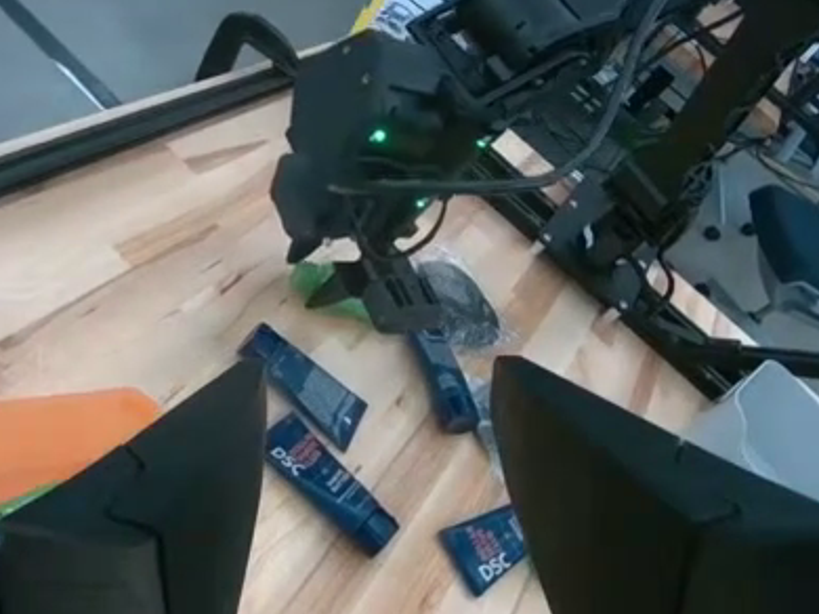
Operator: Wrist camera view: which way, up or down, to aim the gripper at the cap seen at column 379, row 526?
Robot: Down.
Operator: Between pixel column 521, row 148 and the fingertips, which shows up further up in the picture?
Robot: Pixel column 521, row 148.
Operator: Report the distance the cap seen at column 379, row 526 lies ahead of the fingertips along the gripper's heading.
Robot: 24.2cm.
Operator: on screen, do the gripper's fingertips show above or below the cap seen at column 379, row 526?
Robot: Above.
